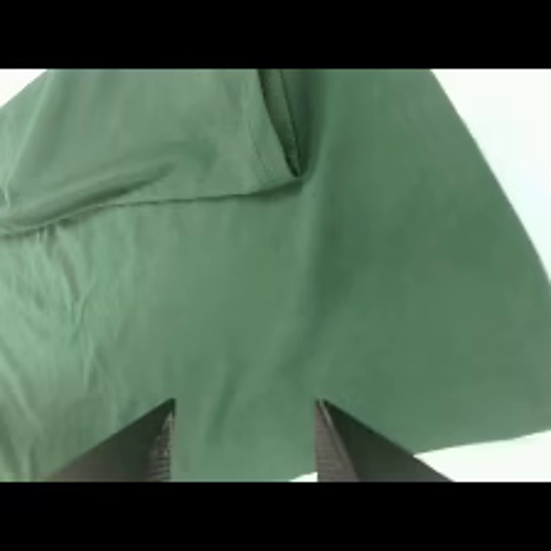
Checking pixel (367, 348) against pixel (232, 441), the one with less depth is pixel (367, 348).
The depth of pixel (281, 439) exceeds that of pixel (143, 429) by 0.17 metres.
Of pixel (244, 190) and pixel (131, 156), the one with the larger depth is pixel (131, 156).
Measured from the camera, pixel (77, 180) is 0.43 metres away.
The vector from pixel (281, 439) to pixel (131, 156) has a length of 0.21 metres.
